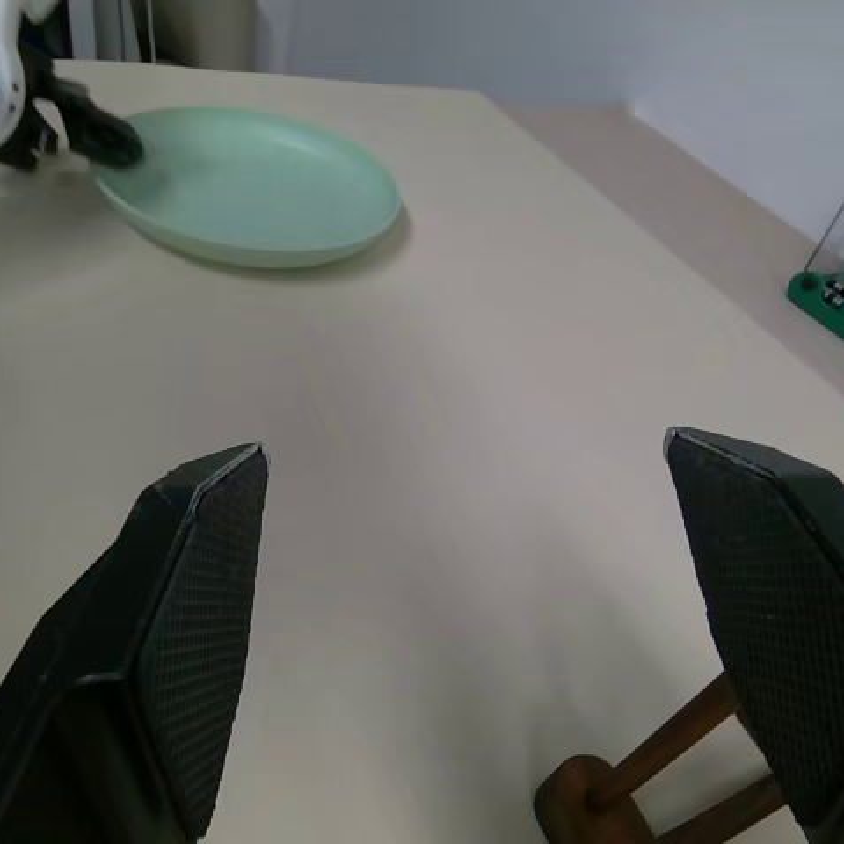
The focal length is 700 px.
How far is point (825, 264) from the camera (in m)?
0.598
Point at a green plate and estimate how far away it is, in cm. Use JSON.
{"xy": [247, 189], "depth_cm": 46.3}
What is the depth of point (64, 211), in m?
0.398
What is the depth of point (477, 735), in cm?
23.3
